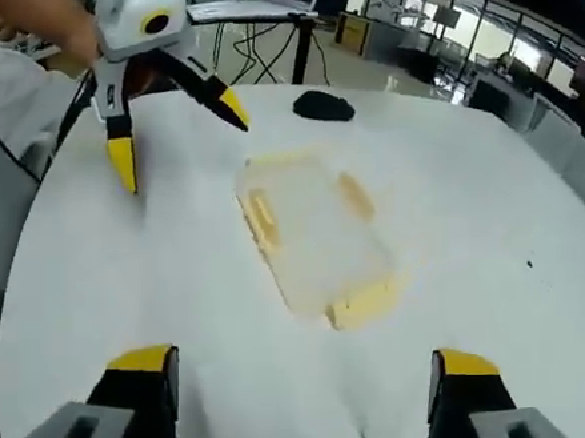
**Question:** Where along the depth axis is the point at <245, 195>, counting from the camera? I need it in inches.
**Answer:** 11.1

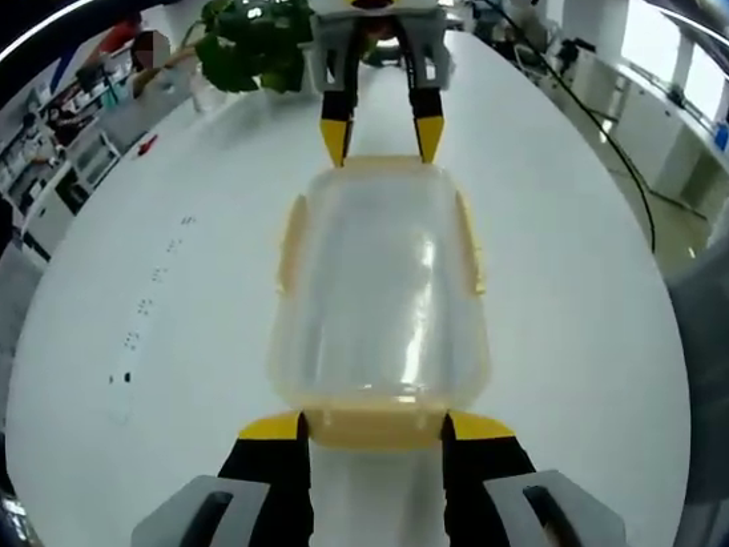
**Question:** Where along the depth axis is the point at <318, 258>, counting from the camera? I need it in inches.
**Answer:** 9.1

